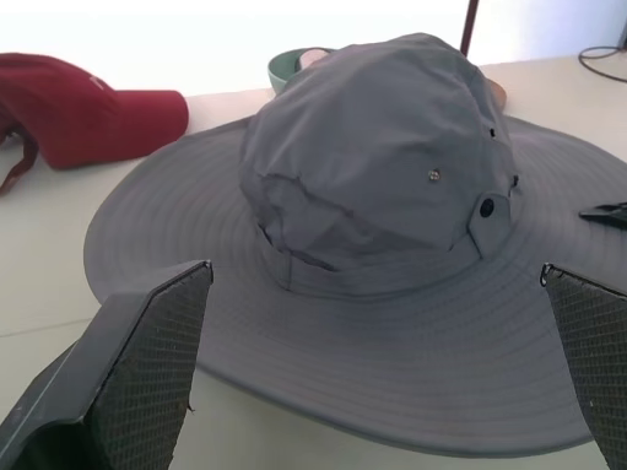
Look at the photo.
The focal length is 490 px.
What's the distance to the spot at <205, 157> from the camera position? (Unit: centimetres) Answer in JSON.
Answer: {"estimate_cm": 30.1}
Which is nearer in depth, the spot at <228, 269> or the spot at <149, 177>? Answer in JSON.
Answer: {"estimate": "spot at <228, 269>"}
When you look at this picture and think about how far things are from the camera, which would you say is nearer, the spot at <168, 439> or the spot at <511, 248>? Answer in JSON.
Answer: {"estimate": "spot at <168, 439>"}
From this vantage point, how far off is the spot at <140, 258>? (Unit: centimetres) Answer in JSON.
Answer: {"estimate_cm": 23.2}
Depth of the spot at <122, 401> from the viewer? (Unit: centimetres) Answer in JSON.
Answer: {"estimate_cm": 6.4}
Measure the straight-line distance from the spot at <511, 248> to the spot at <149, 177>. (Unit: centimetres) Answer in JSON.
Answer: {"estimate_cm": 20.2}
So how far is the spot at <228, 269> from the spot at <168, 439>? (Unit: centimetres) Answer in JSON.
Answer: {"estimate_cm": 15.1}
